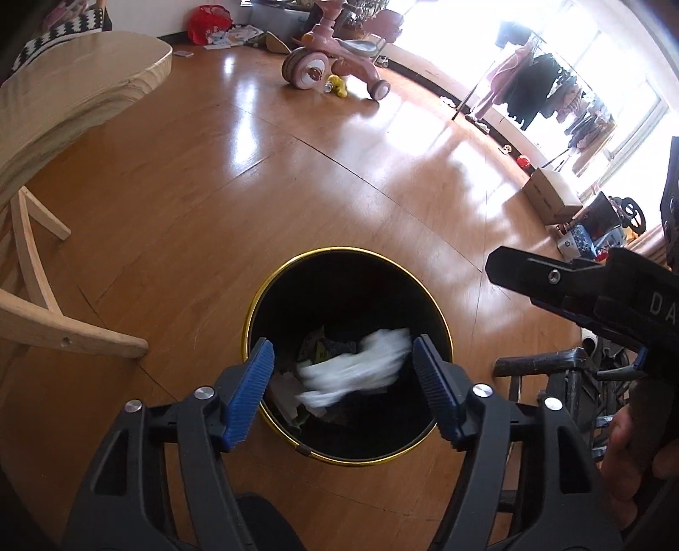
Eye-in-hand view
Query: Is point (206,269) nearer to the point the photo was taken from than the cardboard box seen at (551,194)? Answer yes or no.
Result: yes
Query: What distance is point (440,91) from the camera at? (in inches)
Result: 86.2 inches
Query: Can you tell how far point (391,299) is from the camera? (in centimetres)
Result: 36.2 centimetres
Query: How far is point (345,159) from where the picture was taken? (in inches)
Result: 33.8 inches
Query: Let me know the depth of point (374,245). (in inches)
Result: 27.8 inches
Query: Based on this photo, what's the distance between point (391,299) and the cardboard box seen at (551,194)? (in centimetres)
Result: 196.2 centimetres
